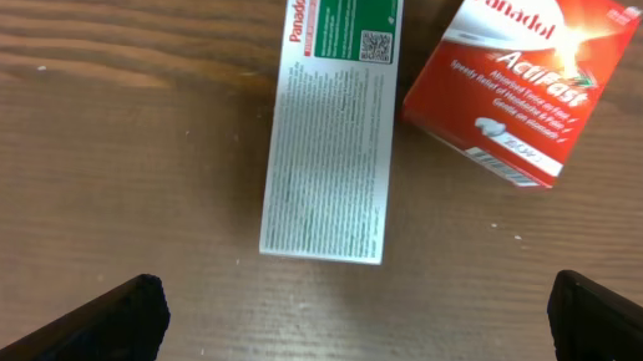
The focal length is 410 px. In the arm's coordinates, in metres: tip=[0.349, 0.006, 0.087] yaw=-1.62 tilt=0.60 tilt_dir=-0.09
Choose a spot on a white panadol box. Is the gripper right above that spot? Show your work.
White panadol box: at (324, 208)
Spot straight below the gripper: (340, 259)
Offset right in the picture ≈ -0.006 m
Offset up in the picture ≈ 0.021 m
Picture right, in the arm's axes = (cos(yaw), sin(yaw)) = (cos(-1.62), sin(-1.62)) = (-0.049, -0.999)
Picture up, in the arm's axes = (-sin(yaw), cos(yaw)) = (0.999, -0.049)
Move = offset right × picture right + offset up × picture up = -0.006 × (-0.049, -0.999) + 0.021 × (0.999, -0.049) = (0.021, 0.005) m
Goal = tip + move = (0.349, 0.006) + (0.021, 0.005) = (0.370, 0.011) m
Length of the move = √(0.021² + 0.005²) = 0.022 m
Lined up (within 0.02 m)? 0.022 ≥ 0.02, so no
